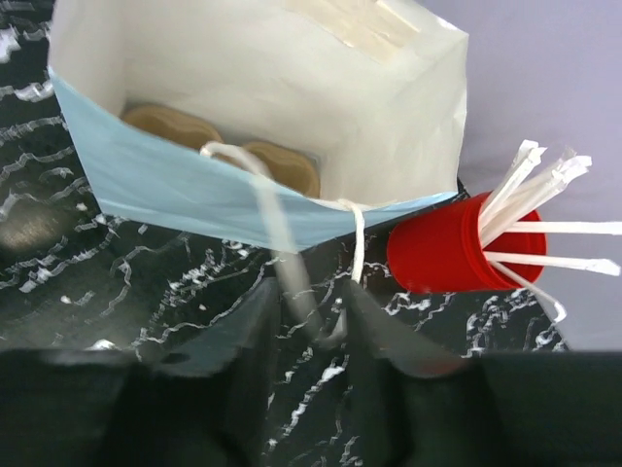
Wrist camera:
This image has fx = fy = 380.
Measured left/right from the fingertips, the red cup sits 139 millimeters to the right.
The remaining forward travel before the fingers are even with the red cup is 183 millimeters.
